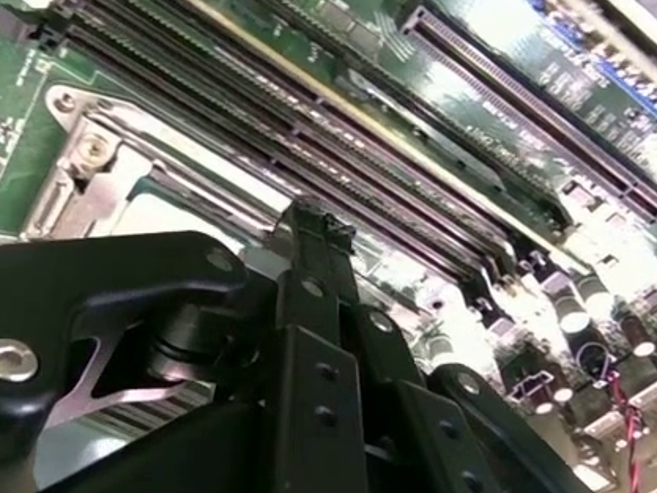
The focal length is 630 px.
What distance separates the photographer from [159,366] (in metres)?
0.104

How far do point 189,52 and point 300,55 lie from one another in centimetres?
3.4

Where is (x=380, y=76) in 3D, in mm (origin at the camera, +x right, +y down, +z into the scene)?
(12, -41, 156)

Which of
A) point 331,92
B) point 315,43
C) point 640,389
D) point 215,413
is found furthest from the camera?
point 640,389

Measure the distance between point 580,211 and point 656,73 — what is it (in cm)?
10.0

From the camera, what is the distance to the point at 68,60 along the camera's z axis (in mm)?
154

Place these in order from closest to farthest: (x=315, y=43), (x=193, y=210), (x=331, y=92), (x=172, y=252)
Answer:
(x=172, y=252), (x=331, y=92), (x=315, y=43), (x=193, y=210)

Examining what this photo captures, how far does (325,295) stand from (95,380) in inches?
1.78

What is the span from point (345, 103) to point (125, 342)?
0.065 metres

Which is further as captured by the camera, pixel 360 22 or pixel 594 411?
pixel 594 411

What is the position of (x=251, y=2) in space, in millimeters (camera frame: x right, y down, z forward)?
(-17, -52, 136)

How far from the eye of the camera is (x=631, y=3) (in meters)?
0.085

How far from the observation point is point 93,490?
61 millimetres

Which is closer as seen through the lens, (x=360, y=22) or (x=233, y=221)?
(x=360, y=22)

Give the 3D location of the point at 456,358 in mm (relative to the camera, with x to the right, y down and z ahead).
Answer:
(41, 36, 205)

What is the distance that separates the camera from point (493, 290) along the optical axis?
0.187 meters

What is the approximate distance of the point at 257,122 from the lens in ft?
0.537

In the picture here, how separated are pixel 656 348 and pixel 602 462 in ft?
0.138

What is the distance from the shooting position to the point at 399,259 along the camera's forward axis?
0.193 m

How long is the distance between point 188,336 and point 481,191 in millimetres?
75

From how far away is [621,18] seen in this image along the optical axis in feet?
0.288

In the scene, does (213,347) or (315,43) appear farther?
(315,43)

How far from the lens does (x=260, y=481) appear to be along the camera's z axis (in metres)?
0.069
